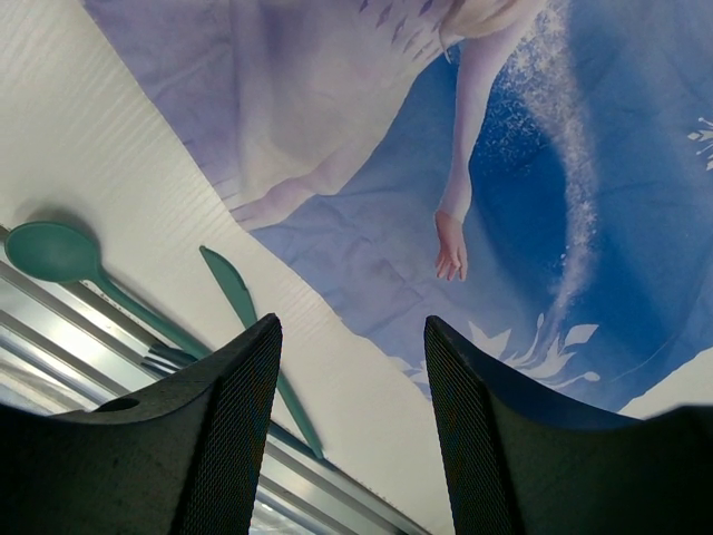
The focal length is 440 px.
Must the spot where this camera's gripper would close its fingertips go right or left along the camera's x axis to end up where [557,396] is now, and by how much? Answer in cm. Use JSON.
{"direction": "right", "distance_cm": 3.9}

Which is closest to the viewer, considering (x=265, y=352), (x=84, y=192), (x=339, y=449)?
(x=265, y=352)

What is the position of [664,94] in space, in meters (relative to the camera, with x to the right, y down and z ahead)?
(0.164, -0.092, 0.231)

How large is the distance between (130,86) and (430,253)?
18.4cm

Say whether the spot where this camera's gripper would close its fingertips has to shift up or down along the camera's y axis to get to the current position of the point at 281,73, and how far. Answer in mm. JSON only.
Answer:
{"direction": "up", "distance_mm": 112}

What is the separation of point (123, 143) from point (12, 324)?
0.142 m

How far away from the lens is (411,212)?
246 mm

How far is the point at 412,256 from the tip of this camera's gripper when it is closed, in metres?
0.122

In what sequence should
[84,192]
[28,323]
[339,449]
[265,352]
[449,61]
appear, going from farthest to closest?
[339,449], [28,323], [84,192], [449,61], [265,352]

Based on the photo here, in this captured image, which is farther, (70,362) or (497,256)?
(70,362)

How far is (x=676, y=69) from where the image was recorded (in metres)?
0.225

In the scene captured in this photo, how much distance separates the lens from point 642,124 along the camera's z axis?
0.238 metres

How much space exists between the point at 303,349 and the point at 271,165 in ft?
0.434

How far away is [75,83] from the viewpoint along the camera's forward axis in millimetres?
217

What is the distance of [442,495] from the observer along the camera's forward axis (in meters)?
0.380

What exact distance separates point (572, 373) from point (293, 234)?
233mm

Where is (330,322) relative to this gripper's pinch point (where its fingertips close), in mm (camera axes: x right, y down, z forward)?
(-16, 19, 143)

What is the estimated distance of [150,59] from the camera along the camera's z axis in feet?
0.700

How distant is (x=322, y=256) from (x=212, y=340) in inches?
3.79

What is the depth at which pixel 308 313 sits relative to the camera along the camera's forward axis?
288 millimetres

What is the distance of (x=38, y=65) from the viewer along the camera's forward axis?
213 millimetres

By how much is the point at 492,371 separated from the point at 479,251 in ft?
0.567

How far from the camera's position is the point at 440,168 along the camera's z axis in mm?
228

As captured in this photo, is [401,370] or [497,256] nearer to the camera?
[497,256]

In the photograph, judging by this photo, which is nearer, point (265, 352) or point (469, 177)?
point (265, 352)

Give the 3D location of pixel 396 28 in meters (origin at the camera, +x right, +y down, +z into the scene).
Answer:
(0.018, -0.116, 0.211)

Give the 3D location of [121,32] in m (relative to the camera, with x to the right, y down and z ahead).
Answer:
(-0.113, -0.112, 0.207)
